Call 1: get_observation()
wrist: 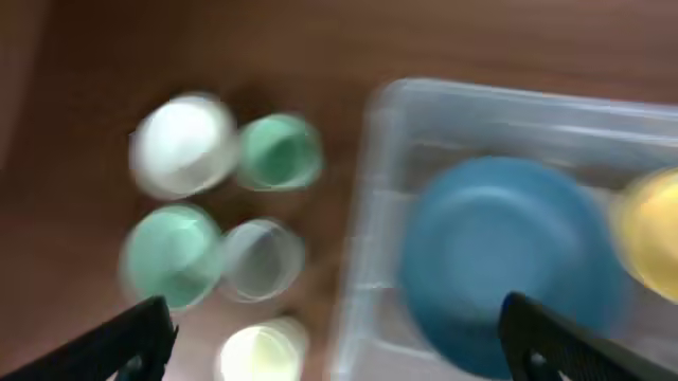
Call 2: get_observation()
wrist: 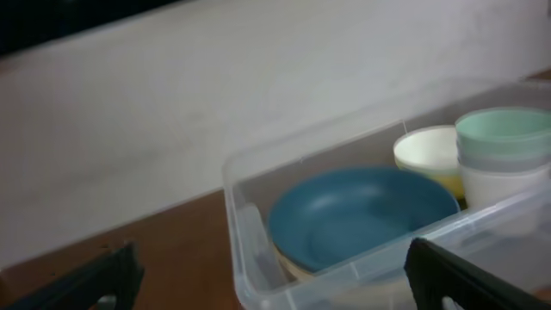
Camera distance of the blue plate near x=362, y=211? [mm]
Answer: Roughly 375 millimetres
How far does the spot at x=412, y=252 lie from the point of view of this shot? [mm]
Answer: Roughly 92 millimetres
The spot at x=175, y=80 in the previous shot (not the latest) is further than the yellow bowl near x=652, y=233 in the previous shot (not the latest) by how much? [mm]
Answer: Roughly 150 millimetres
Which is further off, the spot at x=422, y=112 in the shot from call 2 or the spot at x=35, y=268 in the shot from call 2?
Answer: The spot at x=35, y=268 in the shot from call 2
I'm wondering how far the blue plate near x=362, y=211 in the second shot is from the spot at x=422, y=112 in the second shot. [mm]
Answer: Roughly 199 millimetres
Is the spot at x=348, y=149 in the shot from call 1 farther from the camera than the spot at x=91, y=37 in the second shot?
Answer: No
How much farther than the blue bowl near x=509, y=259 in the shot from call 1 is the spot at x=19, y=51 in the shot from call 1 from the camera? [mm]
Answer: Roughly 178 millimetres
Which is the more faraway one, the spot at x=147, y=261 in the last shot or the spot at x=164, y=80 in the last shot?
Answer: The spot at x=164, y=80 in the last shot
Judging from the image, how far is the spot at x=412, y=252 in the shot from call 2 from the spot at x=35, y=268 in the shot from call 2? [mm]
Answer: Roughly 719 millimetres
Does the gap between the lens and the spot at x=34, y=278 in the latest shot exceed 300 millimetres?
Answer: Yes
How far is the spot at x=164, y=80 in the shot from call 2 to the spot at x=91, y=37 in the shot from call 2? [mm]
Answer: Roughly 142 millimetres
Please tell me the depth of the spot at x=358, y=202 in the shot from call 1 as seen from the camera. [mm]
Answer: Roughly 419 millimetres
